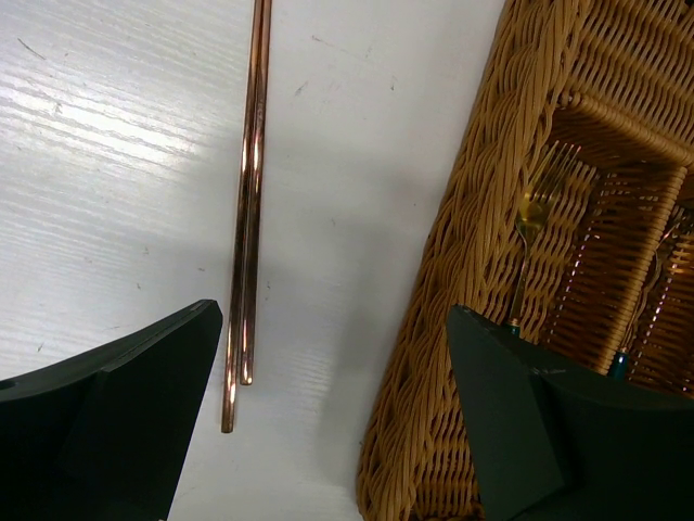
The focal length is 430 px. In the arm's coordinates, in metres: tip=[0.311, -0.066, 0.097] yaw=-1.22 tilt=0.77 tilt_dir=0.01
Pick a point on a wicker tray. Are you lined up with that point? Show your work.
Wicker tray: pixel (593, 75)
Where the gripper would land if it went straight down: (286, 269)
Gap right in the picture ≈ 0.185 m
Gap up in the picture ≈ 0.112 m
Picture right, in the arm's axes = (cos(yaw), sin(yaw)) = (cos(-1.22), sin(-1.22)) = (0.344, -0.939)
Picture up, in the arm's axes = (-sin(yaw), cos(yaw)) = (0.939, 0.344)
Move = gap right · picture right + gap up · picture up = 0.185 · (0.344, -0.939) + 0.112 · (0.939, 0.344) = (0.169, -0.135) m
Goal = tip + move = (0.311, -0.066) + (0.169, -0.135) = (0.480, -0.201) m
Length of the move = √(0.169² + (-0.135)²) = 0.216 m
Lined up (within 0.02 m)? 0.216 ≥ 0.02, so no
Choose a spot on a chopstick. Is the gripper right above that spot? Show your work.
Chopstick: pixel (246, 241)
Where the gripper would land if it went straight down: (286, 269)
Gap right in the picture ≈ -0.021 m
Gap up in the picture ≈ 0.016 m
Picture right, in the arm's axes = (cos(yaw), sin(yaw)) = (cos(-1.22), sin(-1.22)) = (0.344, -0.939)
Picture up, in the arm's axes = (-sin(yaw), cos(yaw)) = (0.939, 0.344)
Move = gap right · picture right + gap up · picture up = -0.021 · (0.344, -0.939) + 0.016 · (0.939, 0.344) = (0.008, 0.025) m
Goal = tip + move = (0.311, -0.066) + (0.008, 0.025) = (0.319, -0.041) m
Length of the move = √(0.008² + 0.025²) = 0.026 m
Lined up (within 0.02 m)? 0.026 ≥ 0.02, so no
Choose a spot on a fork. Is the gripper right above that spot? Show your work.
Fork: pixel (545, 183)
Where the gripper would land if it went straight down: (286, 269)
Gap right in the picture ≈ 0.153 m
Gap up in the picture ≈ 0.047 m
Picture right, in the arm's axes = (cos(yaw), sin(yaw)) = (cos(-1.22), sin(-1.22)) = (0.344, -0.939)
Picture up, in the arm's axes = (-sin(yaw), cos(yaw)) = (0.939, 0.344)
Move = gap right · picture right + gap up · picture up = 0.153 · (0.344, -0.939) + 0.047 · (0.939, 0.344) = (0.097, -0.127) m
Goal = tip + move = (0.311, -0.066) + (0.097, -0.127) = (0.408, -0.193) m
Length of the move = √(0.097² + (-0.127)²) = 0.160 m
Lined up (within 0.02 m)? 0.160 ≥ 0.02, so no
